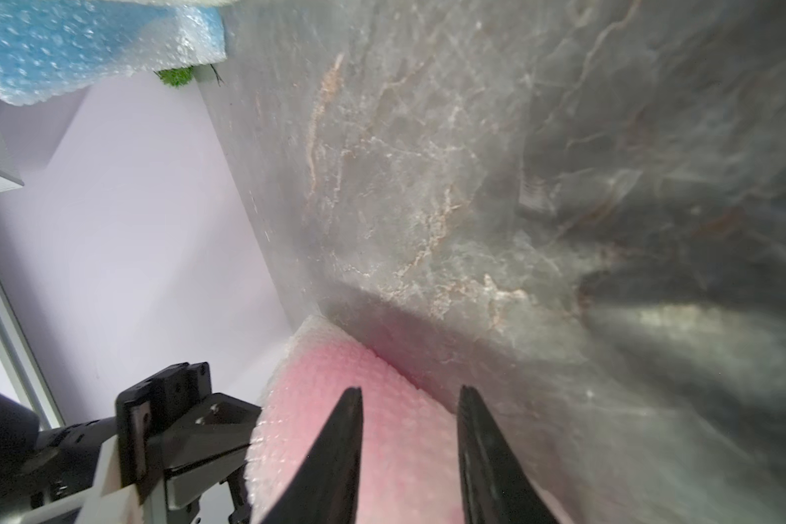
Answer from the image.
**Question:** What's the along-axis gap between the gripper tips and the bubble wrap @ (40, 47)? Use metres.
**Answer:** 0.203m or so.

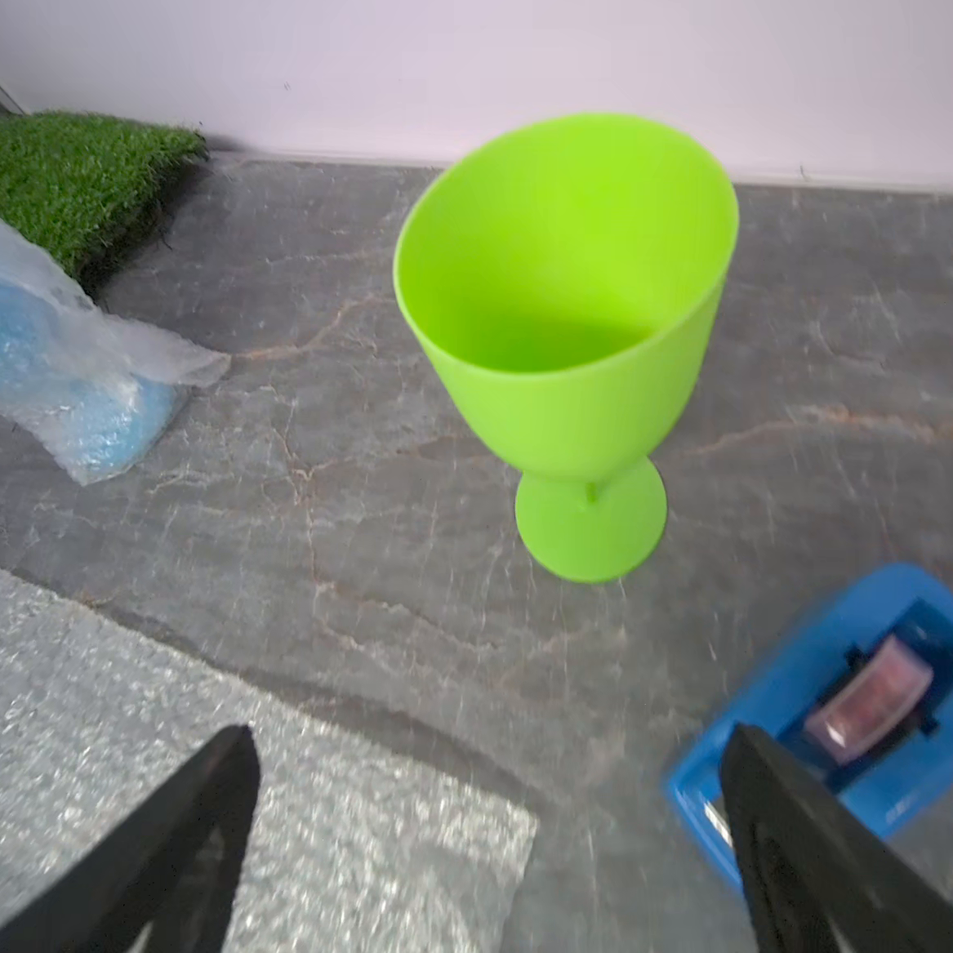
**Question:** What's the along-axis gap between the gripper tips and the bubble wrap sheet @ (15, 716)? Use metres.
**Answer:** 0.140m or so.

